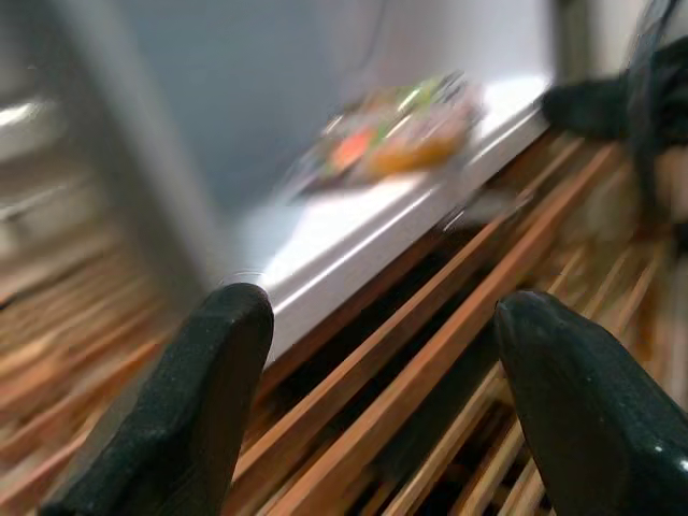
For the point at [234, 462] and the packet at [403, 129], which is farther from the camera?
Looks like the packet at [403, 129].
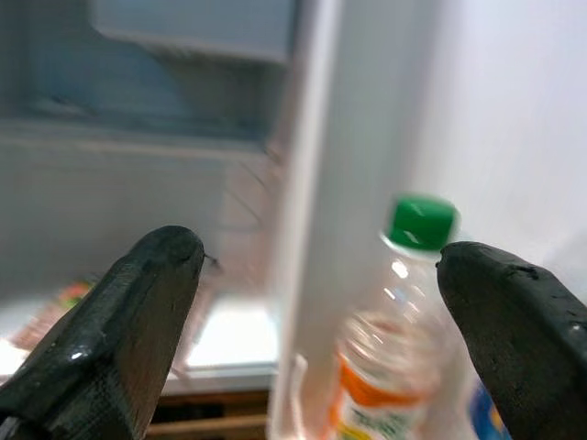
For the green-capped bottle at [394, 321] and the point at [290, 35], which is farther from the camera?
Looks like the point at [290, 35].
